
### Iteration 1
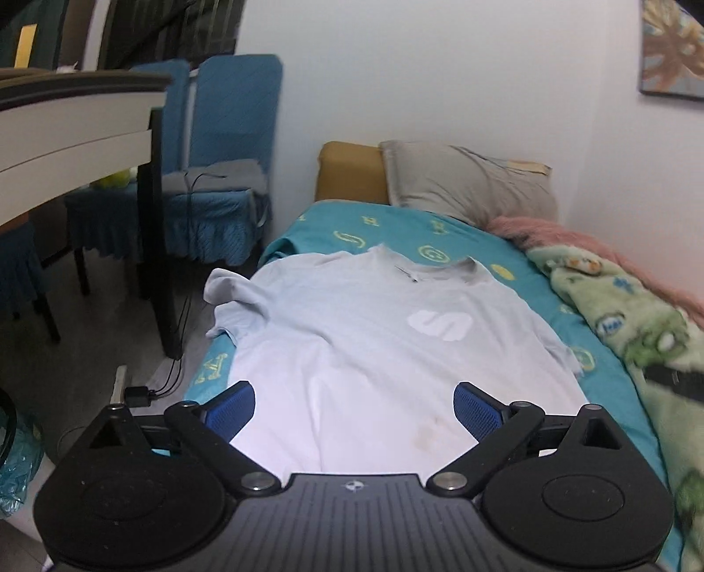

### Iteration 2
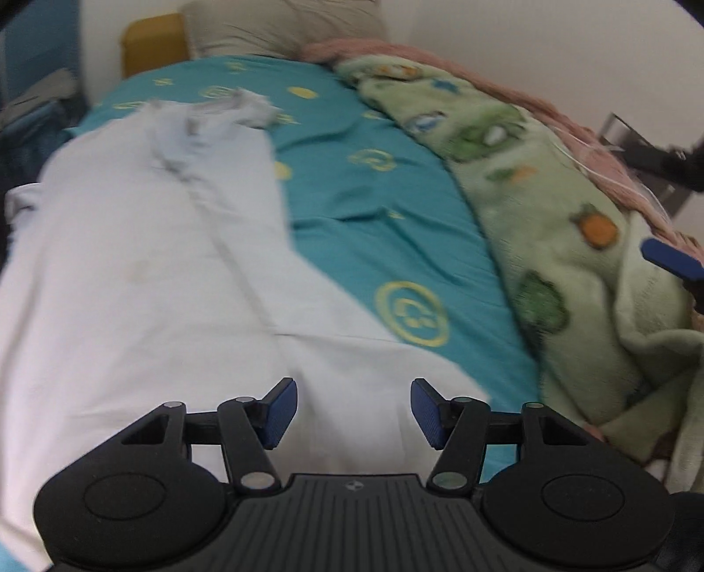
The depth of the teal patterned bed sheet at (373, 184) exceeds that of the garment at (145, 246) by 18.5 centimeters.
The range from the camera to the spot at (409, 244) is 41.7 centimeters.
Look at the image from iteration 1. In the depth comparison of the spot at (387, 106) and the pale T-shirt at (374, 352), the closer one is the pale T-shirt at (374, 352).
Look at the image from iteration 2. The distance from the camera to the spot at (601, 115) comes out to 51.2 centimeters.
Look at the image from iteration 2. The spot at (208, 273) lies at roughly 27.5 centimeters from the camera.
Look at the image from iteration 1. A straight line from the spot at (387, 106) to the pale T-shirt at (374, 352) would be 111.0 centimeters long.
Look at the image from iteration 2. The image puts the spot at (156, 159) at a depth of 35.8 centimeters.
